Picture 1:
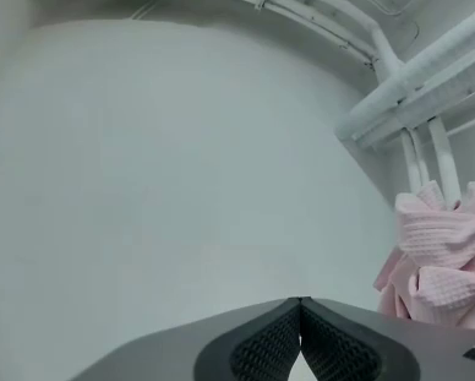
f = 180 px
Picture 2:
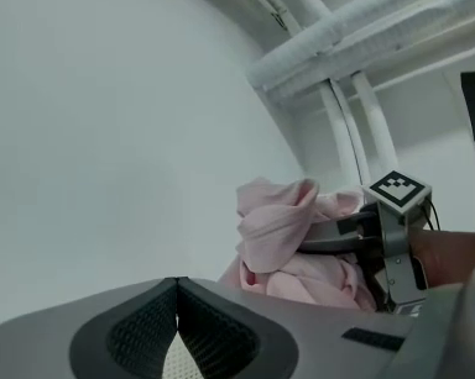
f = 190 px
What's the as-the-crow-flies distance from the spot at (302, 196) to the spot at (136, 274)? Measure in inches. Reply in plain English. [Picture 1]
About 32.1in.
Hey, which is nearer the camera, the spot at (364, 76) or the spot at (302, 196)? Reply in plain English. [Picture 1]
Going with the spot at (302, 196).
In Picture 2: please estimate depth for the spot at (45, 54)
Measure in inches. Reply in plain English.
About 9.4in from the camera.
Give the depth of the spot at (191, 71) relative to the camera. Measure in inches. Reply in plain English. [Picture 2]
It's roughly 24.5in from the lens.
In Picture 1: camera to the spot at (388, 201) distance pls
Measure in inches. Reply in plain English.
38.6in from the camera.
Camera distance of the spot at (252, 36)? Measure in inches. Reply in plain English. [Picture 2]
Its depth is about 48.2in.
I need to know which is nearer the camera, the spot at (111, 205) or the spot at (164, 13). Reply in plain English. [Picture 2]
The spot at (111, 205) is closest.
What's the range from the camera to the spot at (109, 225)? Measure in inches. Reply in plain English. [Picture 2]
12.9in from the camera.
